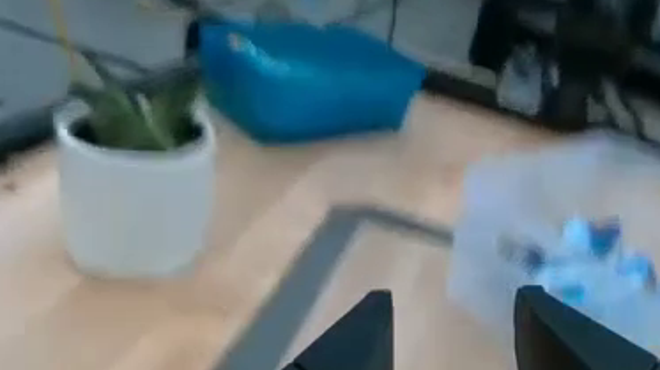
In this image, the blue bin at (x=305, y=82) sits on the gripper's left.
